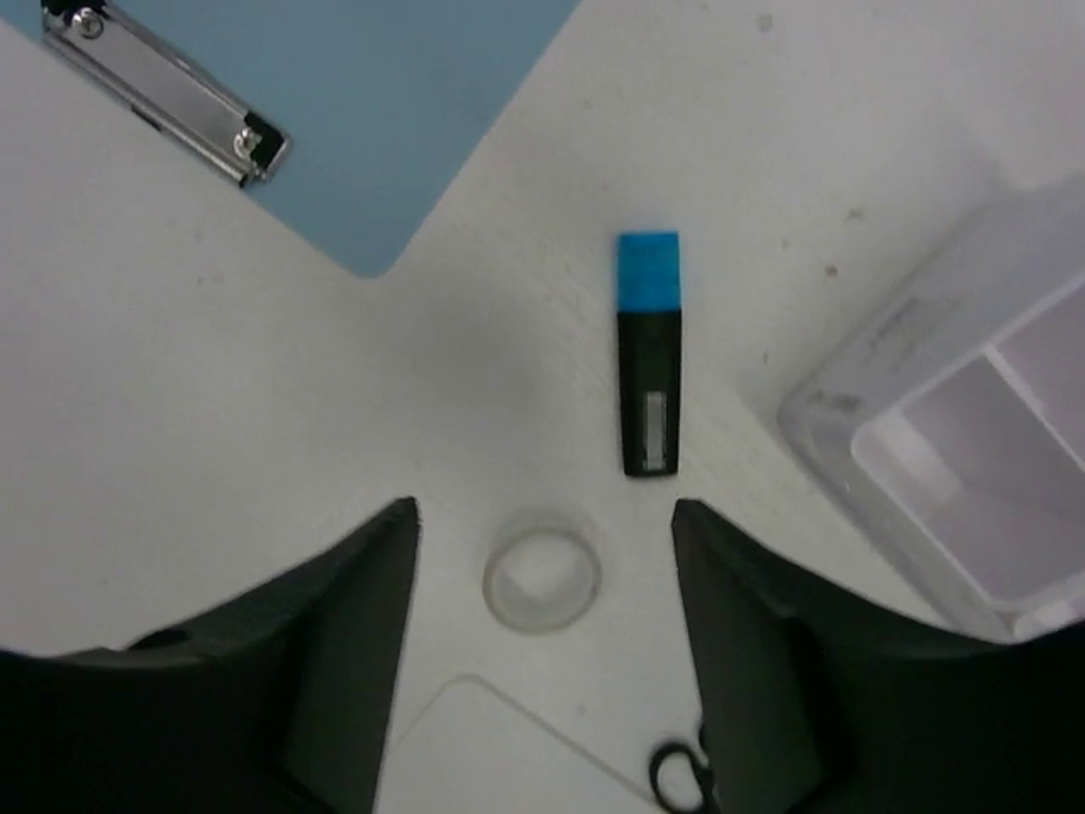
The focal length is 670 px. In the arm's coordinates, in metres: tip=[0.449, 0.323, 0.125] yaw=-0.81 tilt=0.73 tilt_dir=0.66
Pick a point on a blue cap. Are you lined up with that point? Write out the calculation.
Blue cap: at (650, 262)
Going straight down, the gripper lands at: (514, 428)
Gap right in the picture ≈ 0.056 m
Gap up in the picture ≈ 0.070 m
Picture right, in the arm's axes = (cos(yaw), sin(yaw)) = (cos(-0.81), sin(-0.81)) = (0.689, -0.724)
Picture up, in the arm's axes = (-sin(yaw), cos(yaw)) = (0.724, 0.689)
Move = gap right × picture right + gap up × picture up = 0.056 × (0.689, -0.724) + 0.070 × (0.724, 0.689) = (0.089, 0.008) m
Goal = tip + move = (0.449, 0.323) + (0.089, 0.008) = (0.538, 0.331) m
Length of the move = √(0.089² + 0.008²) = 0.089 m
Lined up (within 0.02 m)? 0.089 ≥ 0.02, so no
